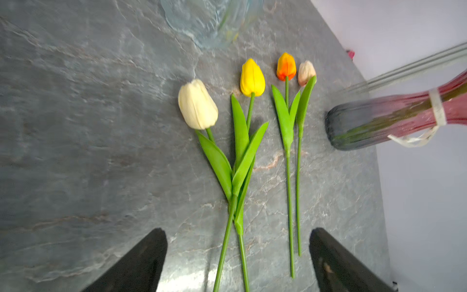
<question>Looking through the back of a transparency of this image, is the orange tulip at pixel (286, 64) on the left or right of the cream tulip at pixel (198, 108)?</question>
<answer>left</answer>
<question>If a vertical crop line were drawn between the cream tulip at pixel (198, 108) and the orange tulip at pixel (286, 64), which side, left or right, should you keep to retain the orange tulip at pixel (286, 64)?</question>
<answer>right</answer>
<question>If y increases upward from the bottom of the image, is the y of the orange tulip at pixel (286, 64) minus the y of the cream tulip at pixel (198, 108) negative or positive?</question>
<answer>positive</answer>
